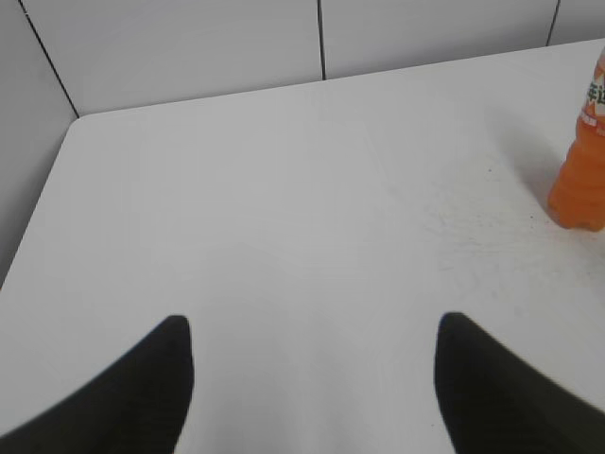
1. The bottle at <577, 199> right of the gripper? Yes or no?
Yes.
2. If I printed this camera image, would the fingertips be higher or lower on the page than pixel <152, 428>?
Higher.
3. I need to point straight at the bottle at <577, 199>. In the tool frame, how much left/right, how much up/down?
Right: 262 mm, down: 77 mm.
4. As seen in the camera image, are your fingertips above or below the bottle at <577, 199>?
Below.
